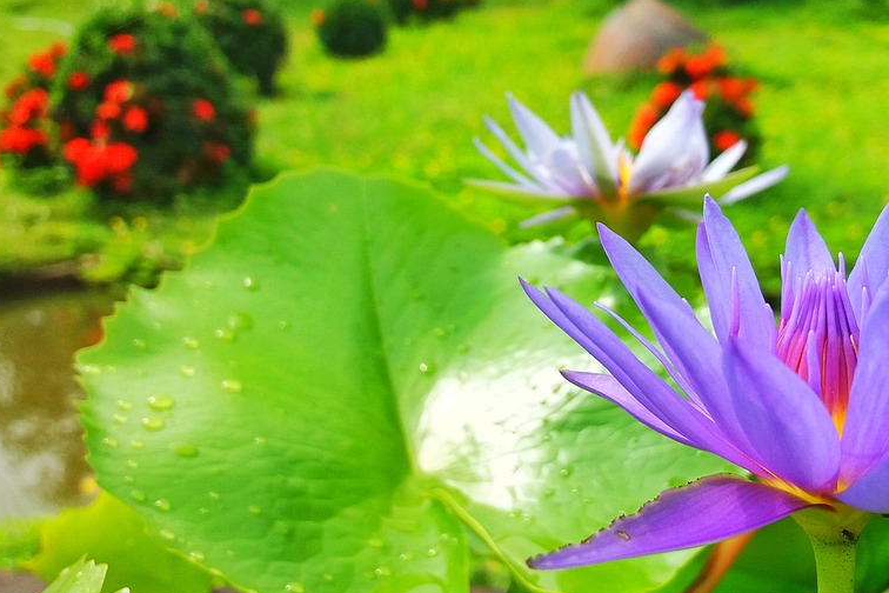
- How long is the white water lily flower at 616,170 from one end to the other?
- around 11.2 cm
- What's the as-the-crow-flies distance from the white water lily flower at 616,170 to the purple water lily flower at 854,391?
- around 24.6 cm
- Find the depth of the white water lily flower at 616,170.
- around 44.8 cm
